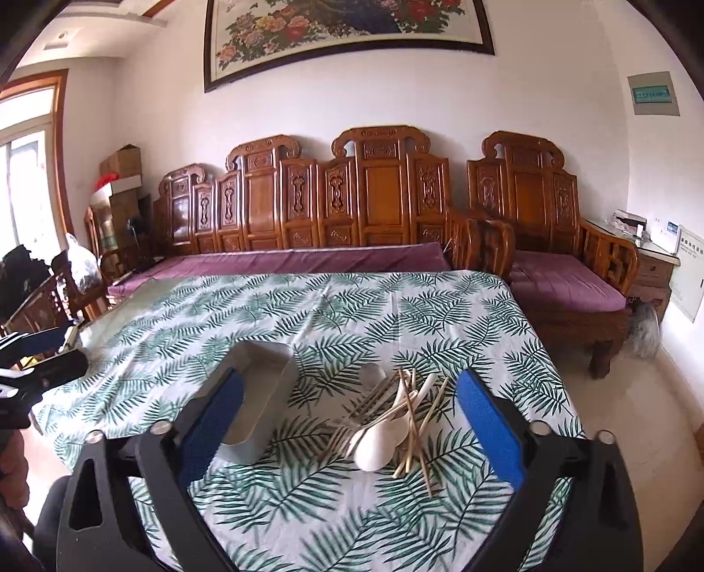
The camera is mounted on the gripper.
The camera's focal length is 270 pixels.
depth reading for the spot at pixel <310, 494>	25 centimetres
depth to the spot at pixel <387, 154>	125 centimetres
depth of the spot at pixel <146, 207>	167 centimetres
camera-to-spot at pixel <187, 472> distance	6 centimetres
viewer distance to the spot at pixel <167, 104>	130 centimetres
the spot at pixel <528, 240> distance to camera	119 centimetres
